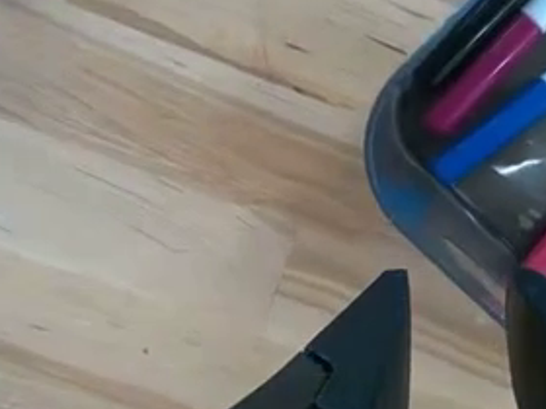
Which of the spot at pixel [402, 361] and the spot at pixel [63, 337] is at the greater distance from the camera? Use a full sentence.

Of the spot at pixel [402, 361] and the spot at pixel [63, 337], the more distant from the viewpoint is the spot at pixel [63, 337].

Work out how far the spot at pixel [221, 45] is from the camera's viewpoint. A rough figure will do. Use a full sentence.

Relative to the camera, the spot at pixel [221, 45] sits at a depth of 21 cm.

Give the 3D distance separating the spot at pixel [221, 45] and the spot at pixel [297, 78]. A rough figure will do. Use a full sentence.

From the spot at pixel [221, 45] to the spot at pixel [297, 78] it is 3 cm.

